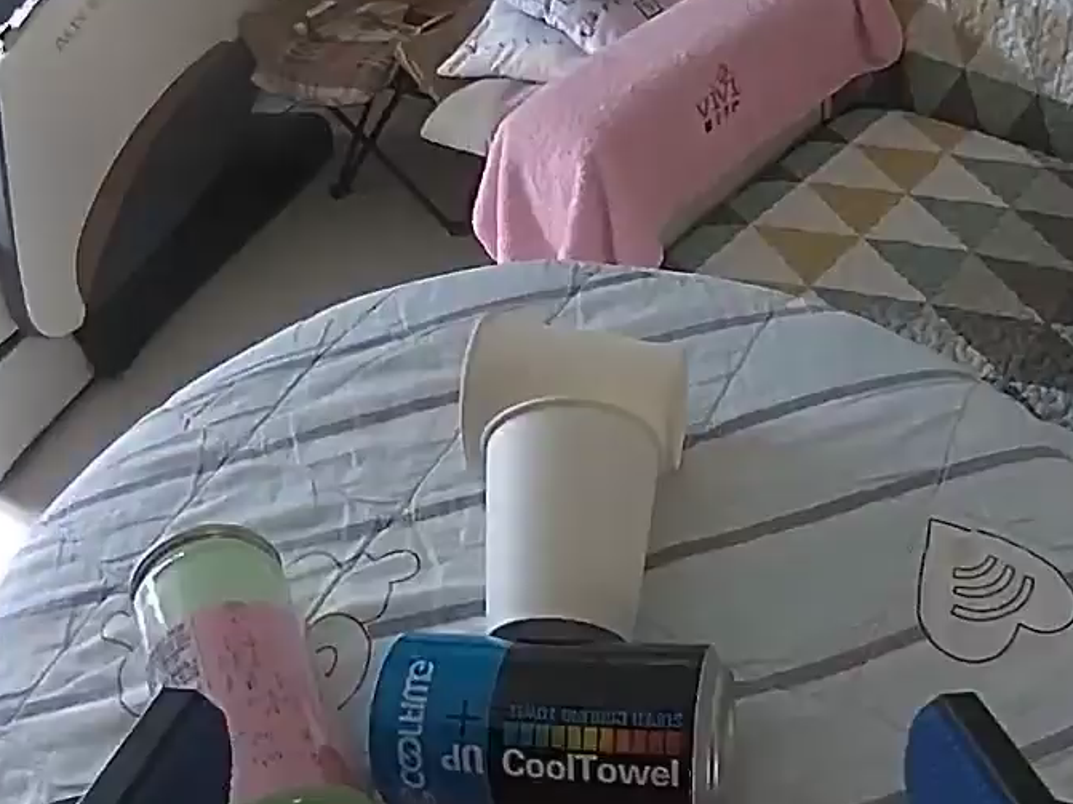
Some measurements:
> Would the white paper cup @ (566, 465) turn out too wide for fingers spreading to 3 centimetres? Return a boolean.
true
> Would getting the white paper cup to the pink towel @ (646, 133) involve moving it closer to the camera or farther from the camera?
farther
> Compared with the pink towel @ (646, 133), is the white paper cup down or up in the picture?
down
